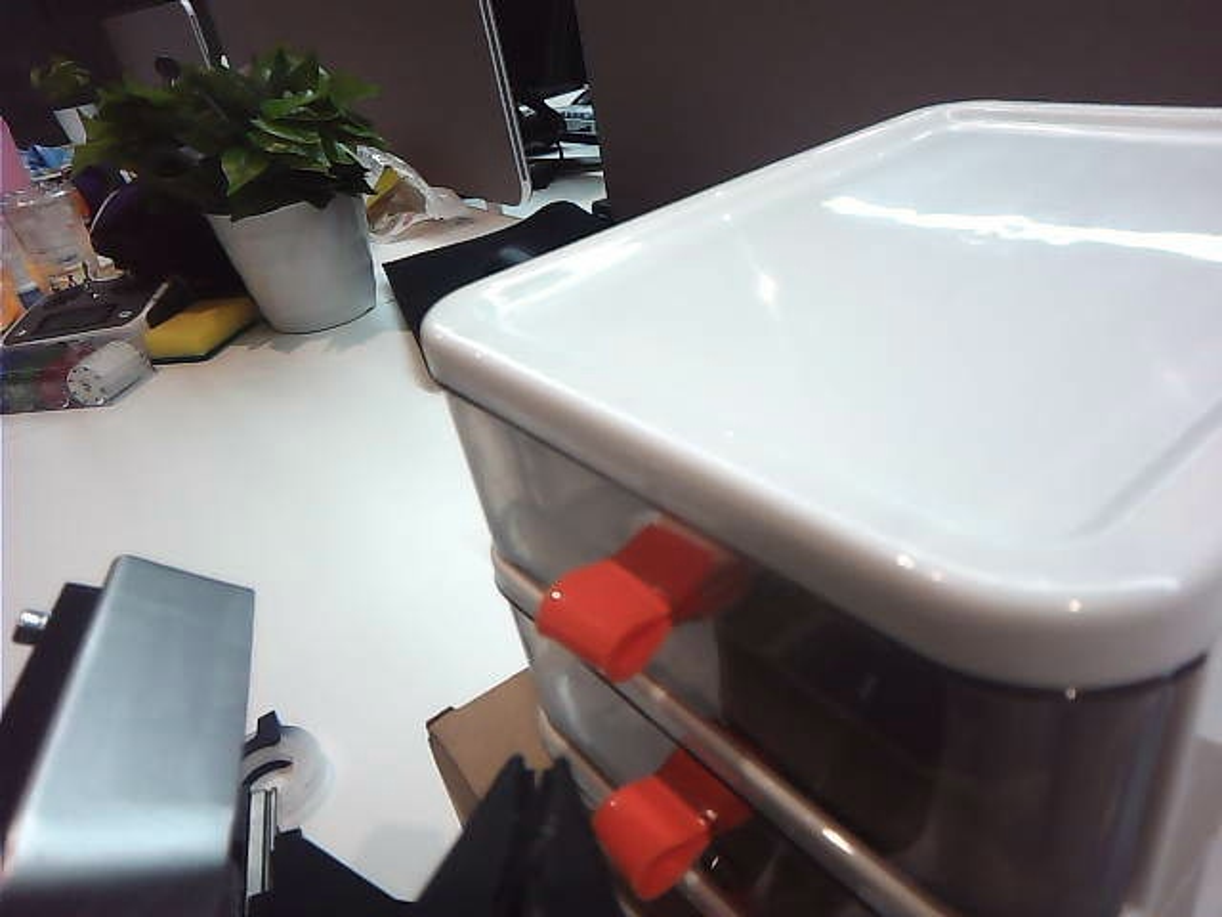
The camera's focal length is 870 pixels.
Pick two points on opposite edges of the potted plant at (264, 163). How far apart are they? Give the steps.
Actual size ≈ 18.9 cm
Opposite edges: (213, 226), (339, 73)
Size in pixels = √((339 − 213)² + (226 − 73)²) = 198 px
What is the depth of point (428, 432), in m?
0.67
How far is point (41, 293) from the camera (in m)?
1.06
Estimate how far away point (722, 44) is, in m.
0.74
